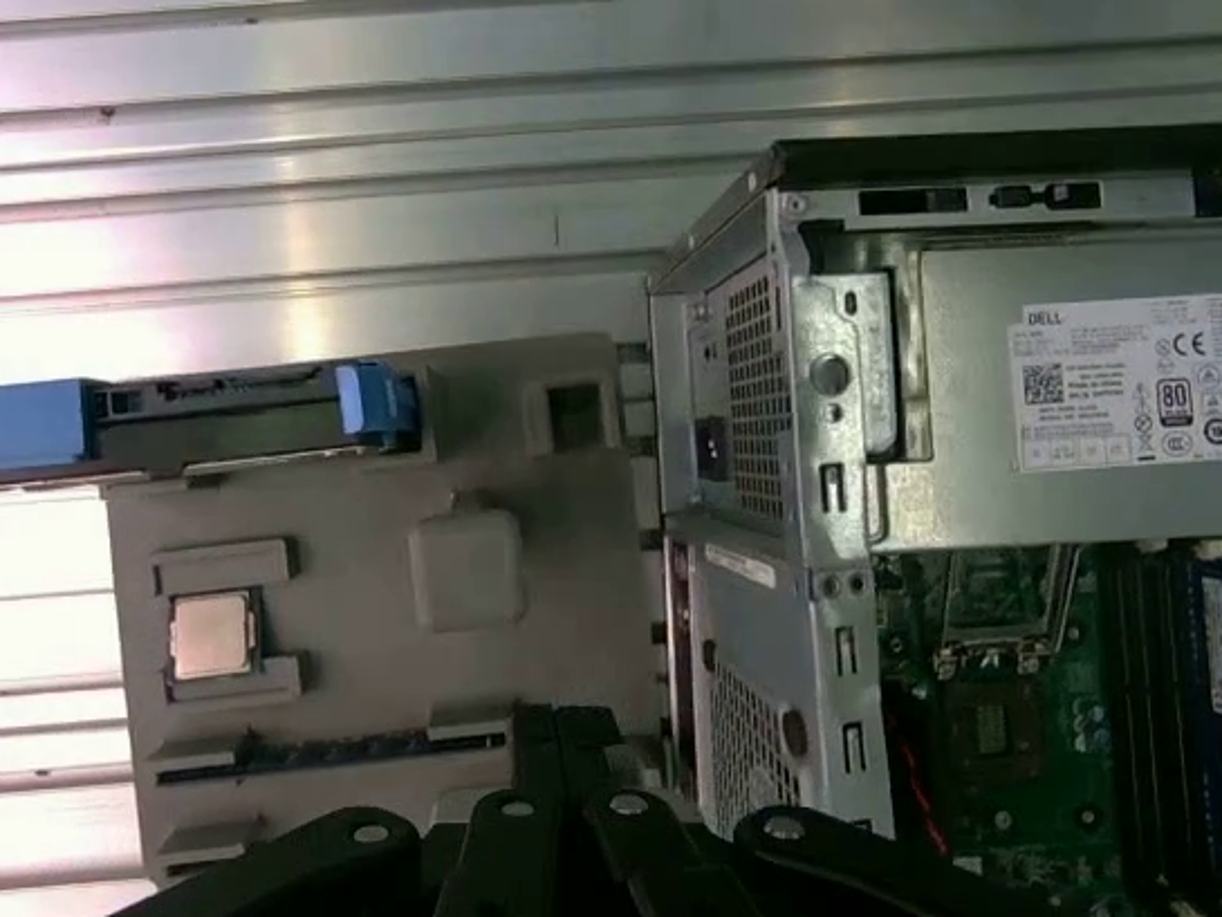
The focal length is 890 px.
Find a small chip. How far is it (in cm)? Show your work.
Position in the image: (214, 628)
Opposite edges: (171, 640), (254, 631)
Apparent size = sqrt((254 - 171)**2 + (640 - 631)**2) = 83 px
Physical size ~ 3.3 cm
Distance = focal length * physical size / apparent size = 890 * 3.3 / 83 = 35.4 cm
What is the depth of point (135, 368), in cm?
37.7
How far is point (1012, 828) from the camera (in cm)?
35.9
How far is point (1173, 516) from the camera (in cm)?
22.3
